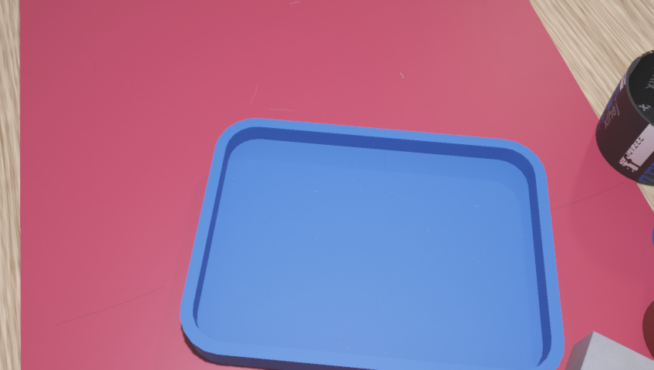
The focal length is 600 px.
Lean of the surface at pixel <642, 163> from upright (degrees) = 5
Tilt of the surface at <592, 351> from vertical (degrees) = 89
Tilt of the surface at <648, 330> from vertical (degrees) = 0
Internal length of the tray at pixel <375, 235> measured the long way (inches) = 7.9
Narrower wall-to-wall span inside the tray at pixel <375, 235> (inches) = 5.6
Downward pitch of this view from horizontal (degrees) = 60
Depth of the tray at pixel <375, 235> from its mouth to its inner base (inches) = 0.6
